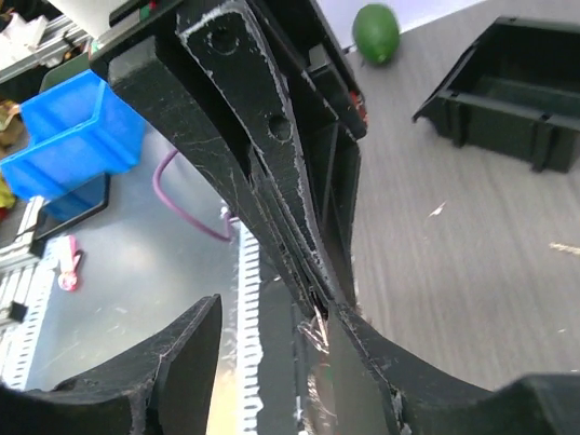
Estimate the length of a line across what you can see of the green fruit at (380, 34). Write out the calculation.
Real size ≈ 6.3 cm
Endpoints: (352, 34), (399, 34)
Size in the image = 399 − 352 = 47 px
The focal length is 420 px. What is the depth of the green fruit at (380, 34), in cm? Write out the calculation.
Distance from the camera = focal length × real size / size in the image = 420 × 6.3 / 47 = 56.3 cm
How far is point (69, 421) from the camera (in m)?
0.046
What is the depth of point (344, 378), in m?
0.110
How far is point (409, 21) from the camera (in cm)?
61.7
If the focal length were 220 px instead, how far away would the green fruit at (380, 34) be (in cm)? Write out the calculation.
Distance from the camera = focal length × real size / size in the image = 220 × 6.3 / 47 = 29.5 cm
